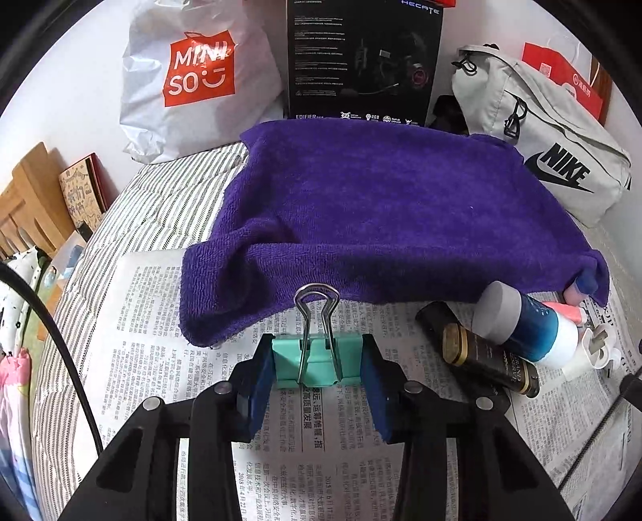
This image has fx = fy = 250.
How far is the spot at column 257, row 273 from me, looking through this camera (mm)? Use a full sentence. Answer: In this image, the depth of the spot at column 257, row 273 is roughly 120 mm.
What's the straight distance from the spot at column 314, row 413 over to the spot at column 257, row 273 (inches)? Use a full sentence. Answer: The actual distance between the spot at column 314, row 413 and the spot at column 257, row 273 is close to 2.9 in.
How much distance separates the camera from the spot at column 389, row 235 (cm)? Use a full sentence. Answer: From the lens, the spot at column 389, row 235 is about 16.8 cm away.
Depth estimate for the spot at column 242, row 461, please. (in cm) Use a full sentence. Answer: The distance from the camera to the spot at column 242, row 461 is 8.8 cm.
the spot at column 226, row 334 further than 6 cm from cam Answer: yes
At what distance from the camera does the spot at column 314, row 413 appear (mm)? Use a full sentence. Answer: The distance between the lens and the spot at column 314, row 413 is 105 mm.
